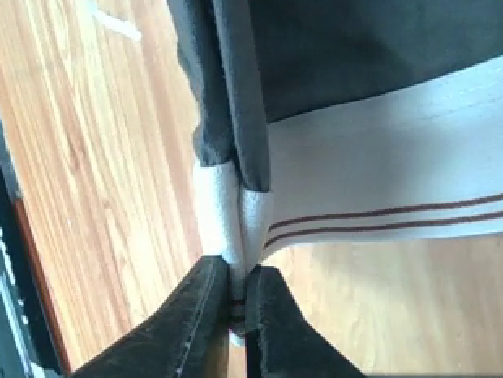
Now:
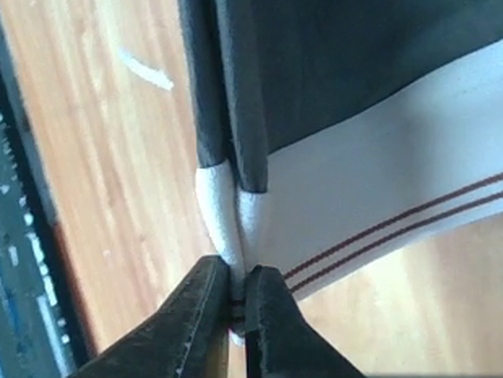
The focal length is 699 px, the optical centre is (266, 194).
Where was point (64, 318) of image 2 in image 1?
[23, 298]
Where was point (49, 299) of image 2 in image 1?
[8, 277]
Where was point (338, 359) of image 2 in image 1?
on the gripper
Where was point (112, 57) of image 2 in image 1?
[77, 9]
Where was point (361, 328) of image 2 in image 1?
[338, 285]
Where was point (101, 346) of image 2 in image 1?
[62, 324]
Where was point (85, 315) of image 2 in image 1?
[45, 292]
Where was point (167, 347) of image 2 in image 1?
on the gripper
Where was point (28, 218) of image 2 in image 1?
out of view
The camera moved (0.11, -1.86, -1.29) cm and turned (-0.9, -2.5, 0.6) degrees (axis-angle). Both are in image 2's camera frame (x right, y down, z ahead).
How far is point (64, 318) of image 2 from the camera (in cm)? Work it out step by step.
Same point in image 1: (23, 298)
Lens distortion: small
Without the rotation = (23, 298) rotated by (0.9, 2.5, -0.6) degrees = (58, 288)
Shift in y = 288 - 318 = -30 px
Pixels from centre = 288 - 194 = 94 px
Depth = (focal length * move down - pixels from centre * move ahead) / shift = (699 * (-1.86) - 94 * (-1.29)) / (-30) = (-1300.14 - (-121.26)) / (-30) = -1178.88 / (-30) = 39.3 cm
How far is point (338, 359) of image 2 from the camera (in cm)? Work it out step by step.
Same point in image 1: it moves with the camera, so can't triangulate
Depth: about 9.4 cm
